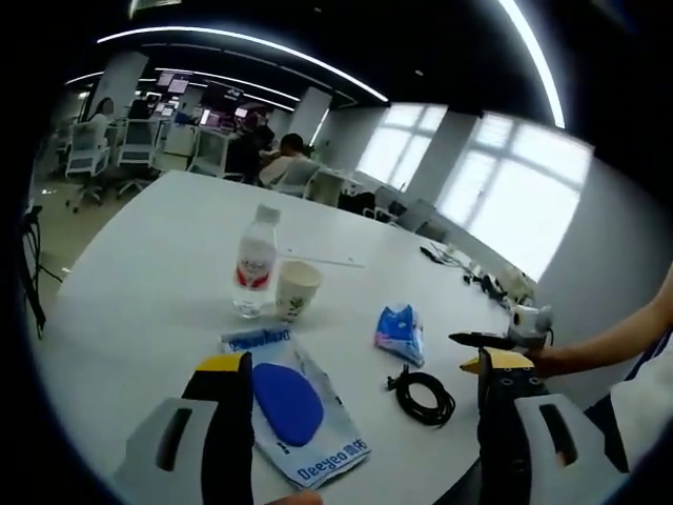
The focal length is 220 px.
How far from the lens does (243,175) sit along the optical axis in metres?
1.796

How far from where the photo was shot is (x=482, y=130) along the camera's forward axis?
7.720 ft

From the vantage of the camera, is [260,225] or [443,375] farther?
[443,375]

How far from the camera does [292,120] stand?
4.724 metres

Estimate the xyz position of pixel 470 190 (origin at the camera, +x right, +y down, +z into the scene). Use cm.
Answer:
(143.4, -88.1, 250.1)

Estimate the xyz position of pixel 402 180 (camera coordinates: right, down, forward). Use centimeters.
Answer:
(73.2, -132.9, 352.3)

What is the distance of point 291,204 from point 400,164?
3.190 m

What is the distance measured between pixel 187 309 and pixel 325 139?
259.30 inches

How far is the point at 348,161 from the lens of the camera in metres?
4.810

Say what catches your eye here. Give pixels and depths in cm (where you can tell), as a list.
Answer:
- paper cup (297, 289): 31.4 cm
- water bottle (252, 263)

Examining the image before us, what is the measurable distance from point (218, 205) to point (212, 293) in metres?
0.414

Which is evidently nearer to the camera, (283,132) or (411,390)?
(411,390)

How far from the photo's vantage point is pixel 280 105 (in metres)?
4.918

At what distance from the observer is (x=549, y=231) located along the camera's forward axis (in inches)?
66.92

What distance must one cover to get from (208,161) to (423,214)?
220.1 cm

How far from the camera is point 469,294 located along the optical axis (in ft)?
3.068

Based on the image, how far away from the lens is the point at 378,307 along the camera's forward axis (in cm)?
50.7
